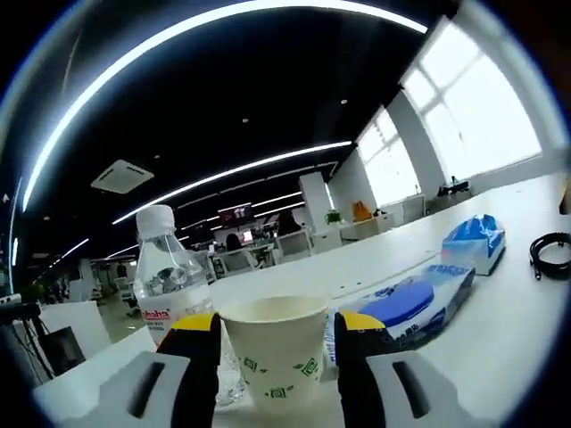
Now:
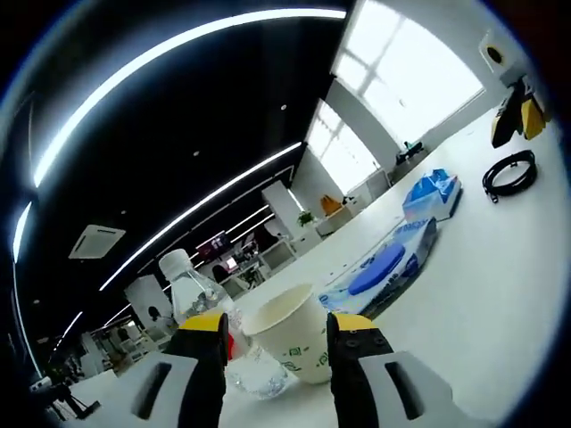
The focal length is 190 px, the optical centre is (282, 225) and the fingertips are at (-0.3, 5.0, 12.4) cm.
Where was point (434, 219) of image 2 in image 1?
[473, 271]
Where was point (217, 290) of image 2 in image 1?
[192, 270]
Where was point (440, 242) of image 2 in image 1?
[471, 301]
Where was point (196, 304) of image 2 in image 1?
[152, 280]
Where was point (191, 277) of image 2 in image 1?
[166, 246]
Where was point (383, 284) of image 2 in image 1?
[398, 332]
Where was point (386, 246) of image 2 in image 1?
[412, 281]
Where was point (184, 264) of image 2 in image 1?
[163, 225]
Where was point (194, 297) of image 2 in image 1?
[155, 271]
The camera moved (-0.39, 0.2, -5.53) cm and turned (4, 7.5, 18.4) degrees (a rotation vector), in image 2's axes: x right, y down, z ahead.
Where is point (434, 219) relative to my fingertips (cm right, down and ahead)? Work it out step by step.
Same point in image 1: (473, 271)
Lens distortion: too large to triangulate
Depth by eye ≈ 22.3 cm
Right of the camera ≈ 23.4 cm
Down from the camera ≈ -0.9 cm
From the fingertips = (right, down, depth) - fingertips = (23.4, -0.9, 22.3) - (-0.3, 5.0, 12.4) = (23.7, -5.9, 9.9) cm
Between the fingers? no
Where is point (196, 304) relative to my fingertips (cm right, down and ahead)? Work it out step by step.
Same point in image 1: (152, 280)
Lens distortion: too large to triangulate
Depth by eye ≈ 14.1 cm
Right of the camera ≈ -7.4 cm
Down from the camera ≈ 6.8 cm
From the fingertips = (right, down, depth) - fingertips = (-7.4, 6.8, 14.1) - (-0.3, 5.0, 12.4) = (-7.1, 1.8, 1.7) cm
Between the fingers? no
